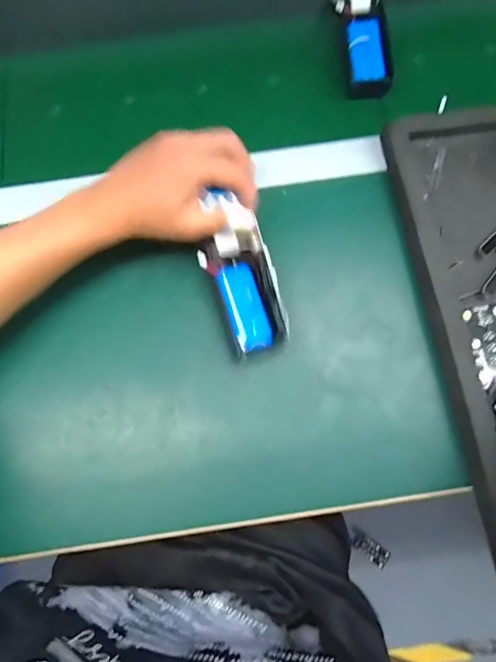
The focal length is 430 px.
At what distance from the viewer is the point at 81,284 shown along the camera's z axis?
0.378 m

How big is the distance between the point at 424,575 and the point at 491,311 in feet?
2.679

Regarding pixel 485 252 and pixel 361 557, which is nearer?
pixel 485 252

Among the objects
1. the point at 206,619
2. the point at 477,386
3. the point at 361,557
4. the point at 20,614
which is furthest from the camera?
the point at 361,557

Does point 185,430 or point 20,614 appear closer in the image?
point 20,614

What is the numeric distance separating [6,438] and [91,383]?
0.087 m

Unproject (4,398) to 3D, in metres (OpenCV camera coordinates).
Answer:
(-0.219, 0.060, 0.378)

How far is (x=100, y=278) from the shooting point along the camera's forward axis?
37.9cm

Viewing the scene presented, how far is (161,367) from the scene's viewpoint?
41.1 centimetres

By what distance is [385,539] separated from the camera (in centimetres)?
97.5

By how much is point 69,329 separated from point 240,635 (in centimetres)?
31.8

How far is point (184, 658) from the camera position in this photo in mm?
317

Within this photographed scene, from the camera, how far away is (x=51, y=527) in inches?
15.21

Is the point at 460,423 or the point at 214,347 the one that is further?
the point at 214,347

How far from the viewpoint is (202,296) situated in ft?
1.292

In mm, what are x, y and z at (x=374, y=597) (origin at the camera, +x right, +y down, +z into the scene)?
(280, 591, 966)

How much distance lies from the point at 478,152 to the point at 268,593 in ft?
1.564

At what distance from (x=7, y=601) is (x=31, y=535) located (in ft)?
0.279

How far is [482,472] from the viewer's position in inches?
13.34

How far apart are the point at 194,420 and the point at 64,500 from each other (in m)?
0.140

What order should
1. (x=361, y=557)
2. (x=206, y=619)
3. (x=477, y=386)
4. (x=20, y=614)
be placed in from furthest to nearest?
(x=361, y=557), (x=206, y=619), (x=477, y=386), (x=20, y=614)

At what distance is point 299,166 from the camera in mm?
429

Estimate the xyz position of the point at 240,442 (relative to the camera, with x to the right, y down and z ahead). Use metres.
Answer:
(-0.007, 0.106, 0.410)
